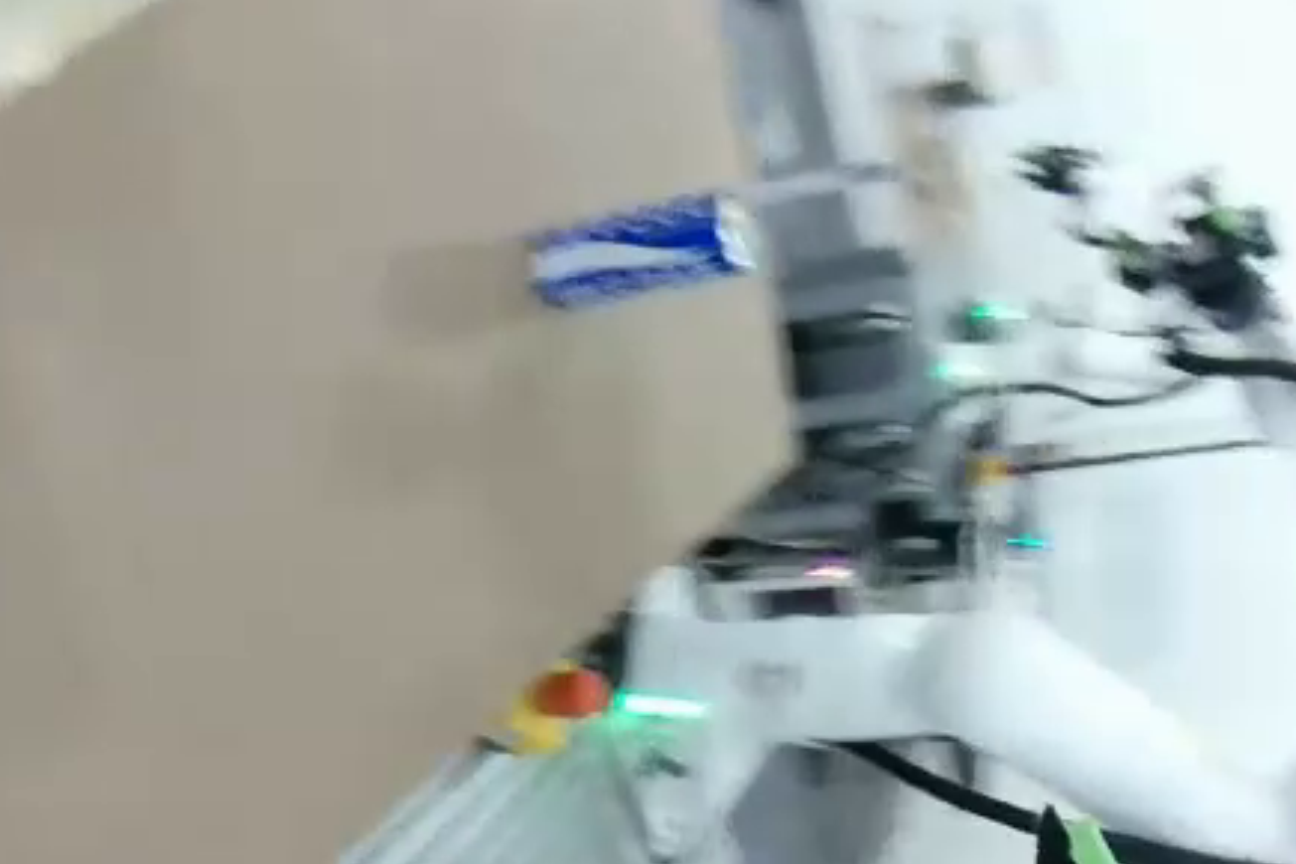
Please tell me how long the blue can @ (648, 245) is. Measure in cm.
14.1
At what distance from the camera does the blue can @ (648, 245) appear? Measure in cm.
62.3
